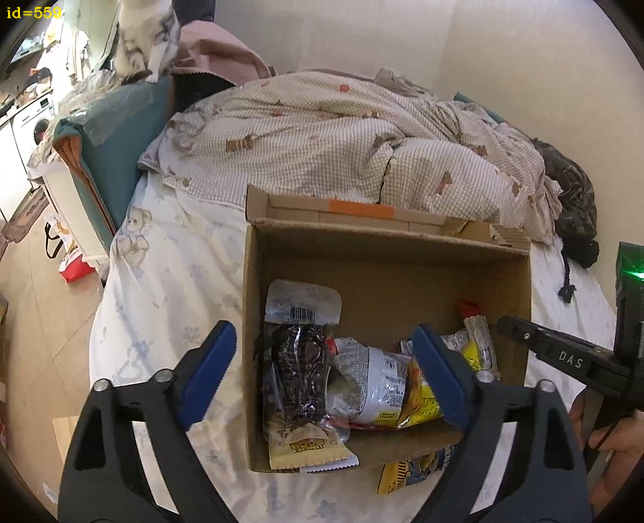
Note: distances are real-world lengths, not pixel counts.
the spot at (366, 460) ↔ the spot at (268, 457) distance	75 millimetres
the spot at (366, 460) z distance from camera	143 millimetres
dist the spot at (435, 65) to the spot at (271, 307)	1852 millimetres
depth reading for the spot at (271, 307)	223 millimetres
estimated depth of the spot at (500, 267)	243 millimetres
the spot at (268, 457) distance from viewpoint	136 millimetres
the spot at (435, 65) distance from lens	1183 millimetres
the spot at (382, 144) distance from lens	440 millimetres
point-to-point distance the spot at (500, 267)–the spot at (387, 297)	147 millimetres
